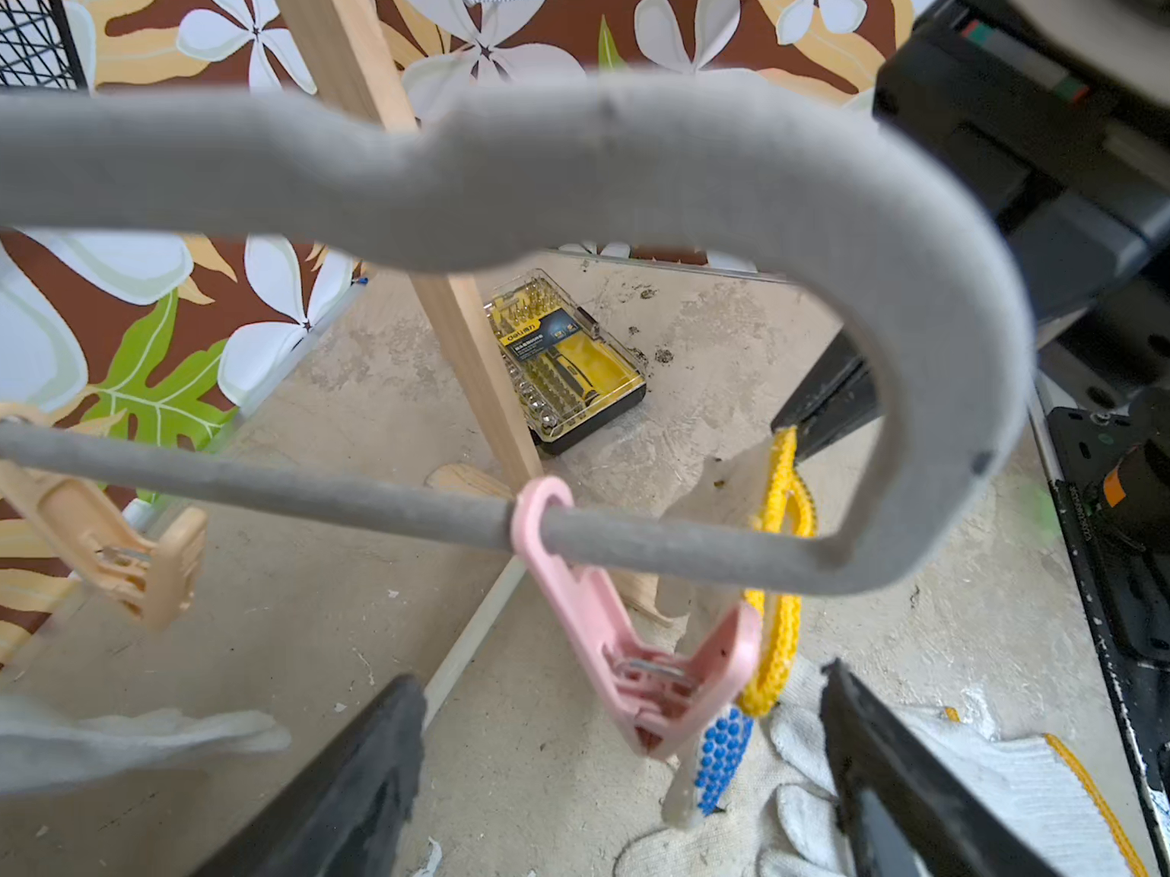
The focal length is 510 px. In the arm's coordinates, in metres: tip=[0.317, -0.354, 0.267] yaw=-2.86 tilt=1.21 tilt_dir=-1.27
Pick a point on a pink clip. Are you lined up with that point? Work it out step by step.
Pink clip: pixel (666, 694)
Where the gripper would land if lowered straight down: (633, 724)
Gap right in the picture ≈ 0.008 m
Gap up in the picture ≈ 0.005 m
Picture right, in the arm's axes = (cos(yaw), sin(yaw)) = (cos(-2.86), sin(-2.86)) = (-0.961, -0.278)
Picture up, in the arm's axes = (-sin(yaw), cos(yaw)) = (0.278, -0.961)
Move = gap right × picture right + gap up × picture up = 0.008 × (-0.961, -0.278) + 0.005 × (0.278, -0.961) = (-0.006, -0.007) m
Target = tip + move = (0.317, -0.354) + (-0.006, -0.007) = (0.311, -0.361) m
Length of the move = √((-0.006)² + (-0.007)²) = 0.009 m
Lined up (within 0.02 m)? 0.009 < 0.02, so yes
